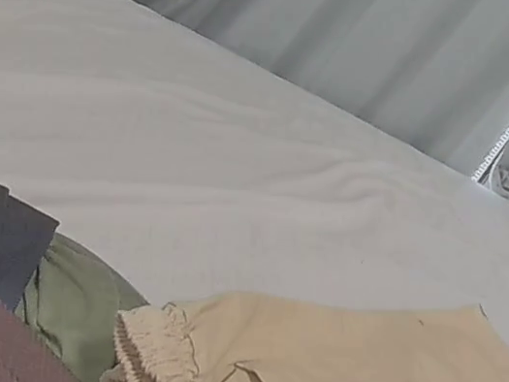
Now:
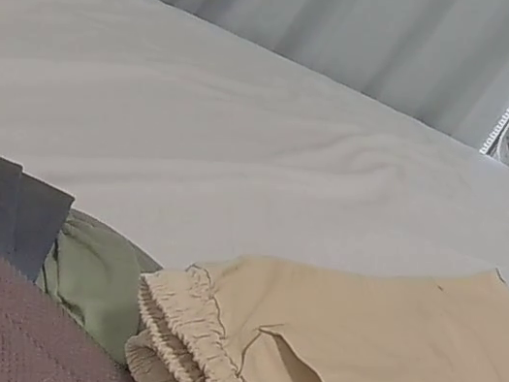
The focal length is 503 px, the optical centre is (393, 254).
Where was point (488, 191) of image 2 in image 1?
[476, 221]
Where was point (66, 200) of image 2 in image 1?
[50, 224]
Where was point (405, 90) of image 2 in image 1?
[400, 115]
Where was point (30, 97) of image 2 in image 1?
[23, 113]
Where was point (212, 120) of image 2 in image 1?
[204, 142]
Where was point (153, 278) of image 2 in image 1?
[130, 316]
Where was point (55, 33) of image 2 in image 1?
[53, 46]
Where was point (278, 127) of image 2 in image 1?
[270, 151]
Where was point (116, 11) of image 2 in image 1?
[116, 24]
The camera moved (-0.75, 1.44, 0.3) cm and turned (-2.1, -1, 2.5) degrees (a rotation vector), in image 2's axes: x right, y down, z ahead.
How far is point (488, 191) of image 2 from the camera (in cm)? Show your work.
Match in image 1: (476, 221)
Lens distortion: small
With the camera's turn undone = (476, 221) rotated by (2.1, 1, -2.5) degrees = (483, 198)
Disparity in y = 198 − 191 = 7 px, too small to triangulate
Depth ≈ 104.8 cm
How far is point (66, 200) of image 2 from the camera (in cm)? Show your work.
Match in image 1: (50, 224)
Lens distortion: too large to triangulate
Depth ≈ 28.1 cm
